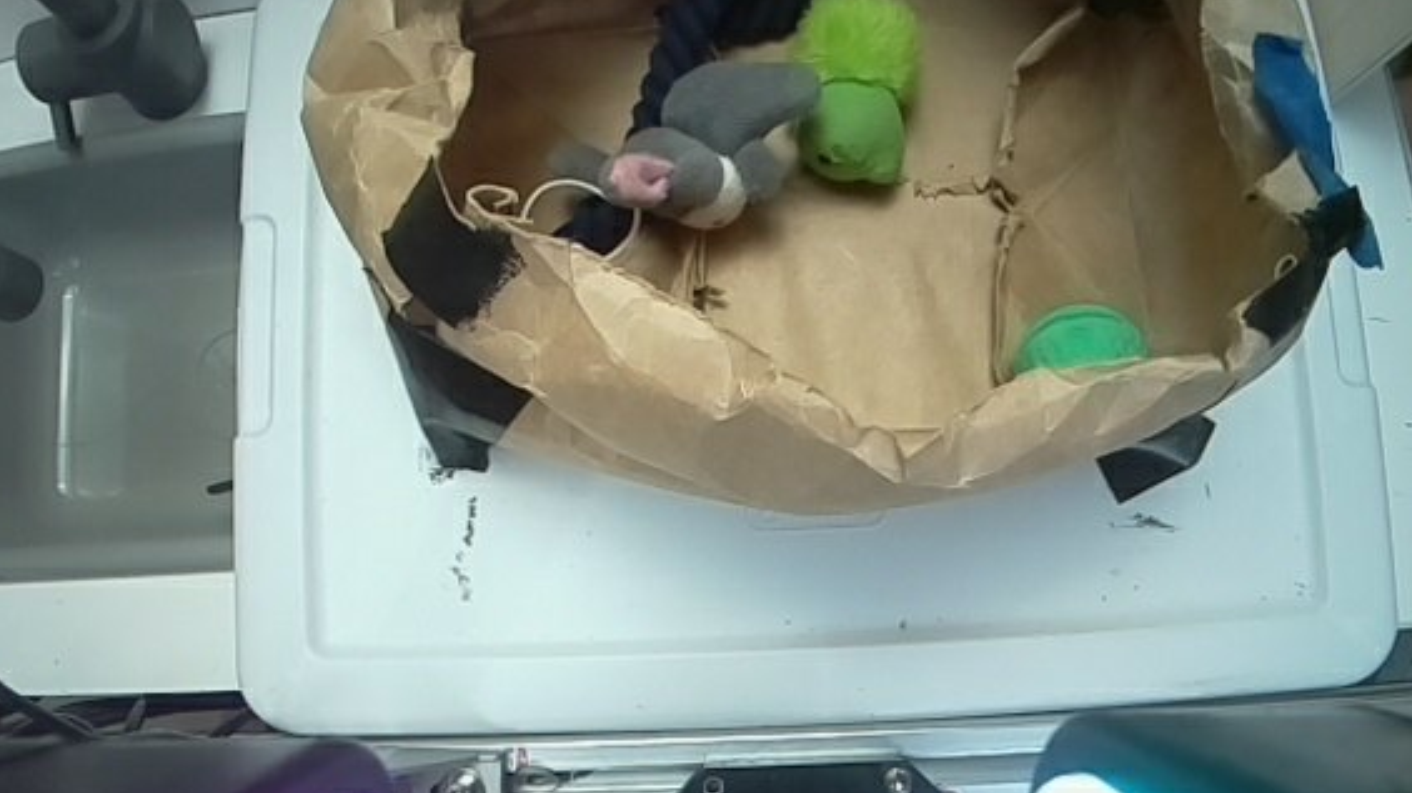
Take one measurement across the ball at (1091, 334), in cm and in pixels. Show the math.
Physical span ≈ 3.7 cm
Edges: (1021, 344), (1138, 329)
Apparent span = sqrt((1138 - 1021)^2 + (344 - 329)^2) = 118 px
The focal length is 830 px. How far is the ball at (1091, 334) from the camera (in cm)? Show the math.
Depth = focal length * physical span / apparent span = 830 * 3.7 / 118 = 26.0 cm
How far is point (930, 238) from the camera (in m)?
0.290
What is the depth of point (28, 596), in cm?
31.6
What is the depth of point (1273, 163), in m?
0.190
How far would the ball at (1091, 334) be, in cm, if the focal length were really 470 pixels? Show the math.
Depth = focal length * physical span / apparent span = 470 * 3.7 / 118 = 14.7 cm
